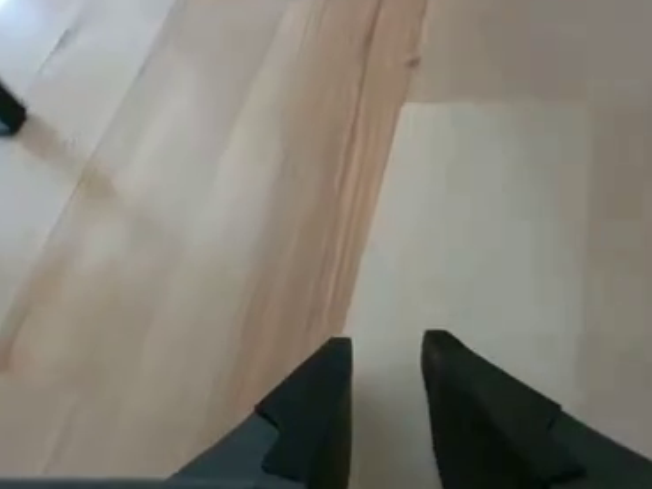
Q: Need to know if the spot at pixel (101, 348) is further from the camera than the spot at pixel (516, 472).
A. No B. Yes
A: B
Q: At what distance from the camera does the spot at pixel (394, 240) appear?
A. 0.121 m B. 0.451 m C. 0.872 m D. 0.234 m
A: A
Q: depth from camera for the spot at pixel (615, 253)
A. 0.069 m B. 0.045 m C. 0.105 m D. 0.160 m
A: C
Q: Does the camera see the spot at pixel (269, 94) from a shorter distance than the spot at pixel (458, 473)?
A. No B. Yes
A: A
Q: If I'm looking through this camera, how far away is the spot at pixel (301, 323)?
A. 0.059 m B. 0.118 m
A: B
